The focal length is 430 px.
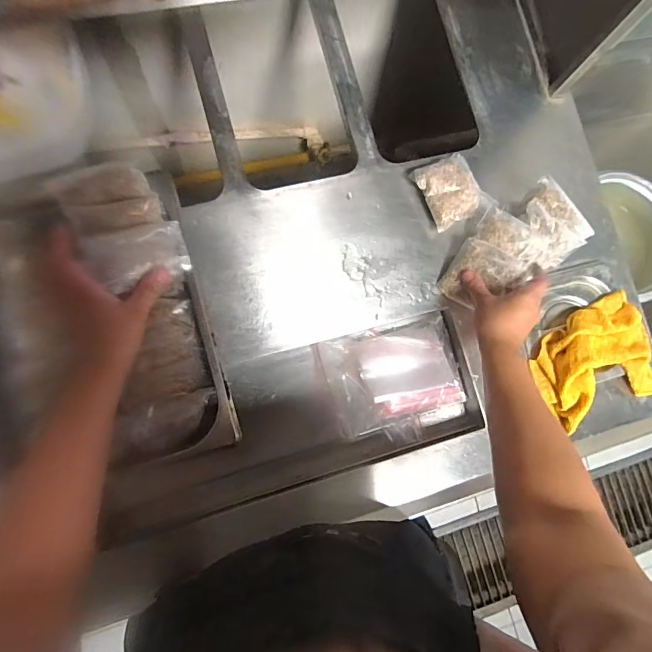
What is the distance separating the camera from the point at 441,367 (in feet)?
1.865

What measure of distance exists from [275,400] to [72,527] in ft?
0.907

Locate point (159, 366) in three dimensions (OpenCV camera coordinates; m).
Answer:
(-0.184, 0.046, 0.486)

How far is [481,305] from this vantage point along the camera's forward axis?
516mm

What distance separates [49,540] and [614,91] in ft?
4.635

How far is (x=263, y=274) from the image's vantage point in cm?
56.5

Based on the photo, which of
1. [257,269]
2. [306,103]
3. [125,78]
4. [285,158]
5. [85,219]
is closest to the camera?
[85,219]

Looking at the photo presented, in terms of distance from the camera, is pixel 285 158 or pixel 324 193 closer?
pixel 324 193

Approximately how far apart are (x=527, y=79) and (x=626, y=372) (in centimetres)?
44.6

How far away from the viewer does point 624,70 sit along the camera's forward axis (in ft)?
3.458

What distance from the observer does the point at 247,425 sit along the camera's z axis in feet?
1.855

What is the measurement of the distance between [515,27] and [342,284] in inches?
18.44

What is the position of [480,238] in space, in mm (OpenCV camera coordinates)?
(203, -114, 571)

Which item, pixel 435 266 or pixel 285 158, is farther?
pixel 285 158

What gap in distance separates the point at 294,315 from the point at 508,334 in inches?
10.31

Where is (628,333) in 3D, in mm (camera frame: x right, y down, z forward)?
(415, 12, 581)

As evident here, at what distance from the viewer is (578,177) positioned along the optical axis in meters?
0.634

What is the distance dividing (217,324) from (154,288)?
0.112 m

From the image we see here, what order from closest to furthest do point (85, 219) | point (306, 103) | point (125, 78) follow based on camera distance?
point (85, 219), point (125, 78), point (306, 103)

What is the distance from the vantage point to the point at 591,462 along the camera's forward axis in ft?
4.693

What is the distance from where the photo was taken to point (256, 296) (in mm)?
558

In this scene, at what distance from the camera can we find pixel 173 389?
1.604 ft

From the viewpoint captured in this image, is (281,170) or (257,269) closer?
(257,269)
